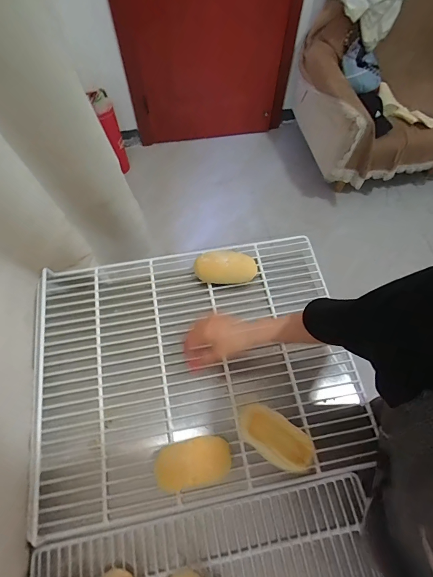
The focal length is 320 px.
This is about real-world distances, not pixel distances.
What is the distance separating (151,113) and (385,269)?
4.999 feet

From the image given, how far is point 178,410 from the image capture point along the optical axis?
595 mm

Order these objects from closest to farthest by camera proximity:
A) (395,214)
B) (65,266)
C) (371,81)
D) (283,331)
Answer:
1. (283,331)
2. (65,266)
3. (371,81)
4. (395,214)

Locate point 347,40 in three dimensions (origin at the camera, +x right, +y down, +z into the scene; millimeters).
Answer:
(510, -964, 1260)

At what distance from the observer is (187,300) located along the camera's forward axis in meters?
0.684

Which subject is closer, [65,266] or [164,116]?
[65,266]

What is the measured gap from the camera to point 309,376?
620 millimetres

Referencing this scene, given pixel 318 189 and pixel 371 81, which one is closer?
pixel 371 81

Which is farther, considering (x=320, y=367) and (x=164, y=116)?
(x=164, y=116)

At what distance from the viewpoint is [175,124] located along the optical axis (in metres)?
1.784

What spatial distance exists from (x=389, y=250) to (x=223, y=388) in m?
1.527

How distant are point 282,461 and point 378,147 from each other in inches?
53.99

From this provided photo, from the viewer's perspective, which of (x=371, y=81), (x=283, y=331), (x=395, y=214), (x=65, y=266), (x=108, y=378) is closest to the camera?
(x=283, y=331)

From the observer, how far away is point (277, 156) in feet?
5.747

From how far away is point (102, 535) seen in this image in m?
0.509

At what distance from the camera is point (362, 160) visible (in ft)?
4.643

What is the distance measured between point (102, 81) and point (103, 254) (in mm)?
1083

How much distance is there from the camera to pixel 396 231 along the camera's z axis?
1707mm

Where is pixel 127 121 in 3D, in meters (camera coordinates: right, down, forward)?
(-0.472, -0.892, 1.726)

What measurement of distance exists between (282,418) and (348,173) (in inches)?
49.76

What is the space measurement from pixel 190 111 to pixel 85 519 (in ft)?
5.781

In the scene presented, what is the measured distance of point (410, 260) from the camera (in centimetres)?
175.3

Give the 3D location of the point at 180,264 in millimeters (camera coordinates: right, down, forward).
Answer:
(-81, -53, 717)
